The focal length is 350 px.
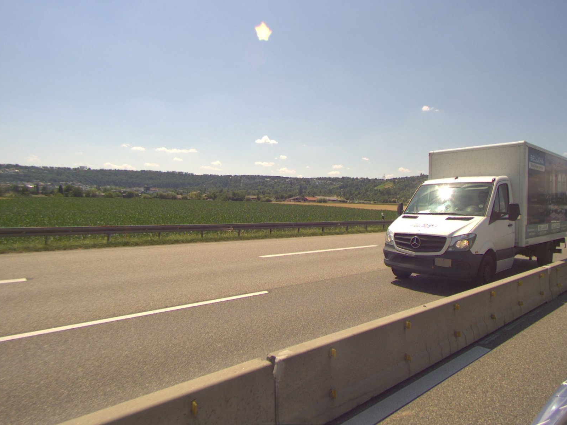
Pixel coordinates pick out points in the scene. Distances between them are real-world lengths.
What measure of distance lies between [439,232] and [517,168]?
2.79 meters

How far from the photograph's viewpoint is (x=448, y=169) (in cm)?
900

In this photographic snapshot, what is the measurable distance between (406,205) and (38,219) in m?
40.4

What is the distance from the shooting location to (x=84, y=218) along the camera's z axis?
37969 mm

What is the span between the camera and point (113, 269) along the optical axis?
836 cm

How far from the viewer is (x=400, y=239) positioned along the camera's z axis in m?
7.47

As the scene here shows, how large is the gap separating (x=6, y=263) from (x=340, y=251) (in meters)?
9.54

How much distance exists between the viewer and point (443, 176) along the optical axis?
29.9 ft

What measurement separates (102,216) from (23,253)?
3563 centimetres

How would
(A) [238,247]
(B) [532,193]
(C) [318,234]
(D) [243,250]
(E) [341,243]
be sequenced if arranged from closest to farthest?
1. (B) [532,193]
2. (D) [243,250]
3. (A) [238,247]
4. (E) [341,243]
5. (C) [318,234]

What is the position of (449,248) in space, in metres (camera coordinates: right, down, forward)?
(3.12, 0.65, 6.54)

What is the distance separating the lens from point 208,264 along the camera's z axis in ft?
30.3

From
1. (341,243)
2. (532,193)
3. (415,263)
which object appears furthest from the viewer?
(341,243)

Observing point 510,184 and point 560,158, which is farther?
point 560,158

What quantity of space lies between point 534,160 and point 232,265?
749 centimetres

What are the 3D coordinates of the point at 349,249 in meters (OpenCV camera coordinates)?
(2.42, 1.30, 12.79)

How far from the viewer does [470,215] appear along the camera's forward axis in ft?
22.1

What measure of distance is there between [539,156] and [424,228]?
3635 millimetres

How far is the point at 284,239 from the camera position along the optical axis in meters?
16.6

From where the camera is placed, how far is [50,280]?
285 inches

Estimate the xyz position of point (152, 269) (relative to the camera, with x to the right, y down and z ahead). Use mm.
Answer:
(-3103, 1306, 8443)

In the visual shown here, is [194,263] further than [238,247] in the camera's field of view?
No

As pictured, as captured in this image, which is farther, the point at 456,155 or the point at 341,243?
the point at 341,243
